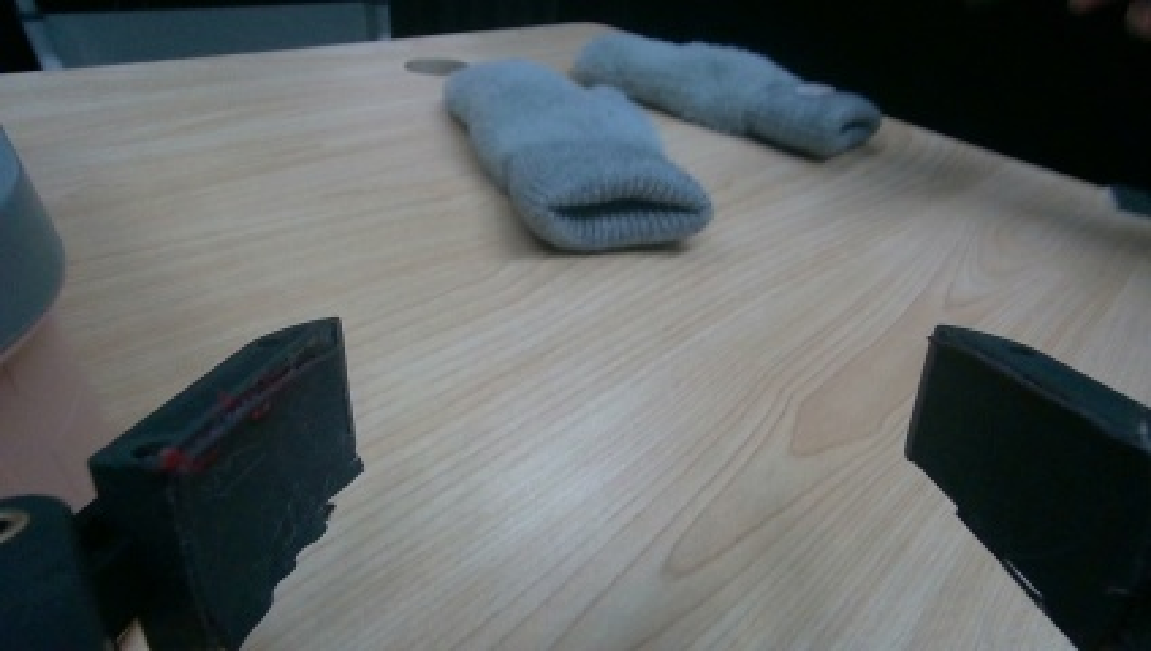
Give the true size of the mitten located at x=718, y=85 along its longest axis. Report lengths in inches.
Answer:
8.3 inches
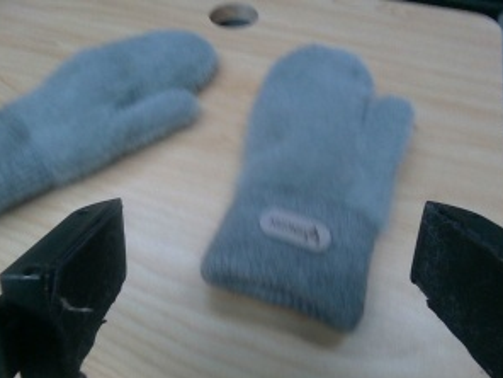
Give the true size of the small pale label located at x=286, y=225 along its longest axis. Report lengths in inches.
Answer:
1.5 inches
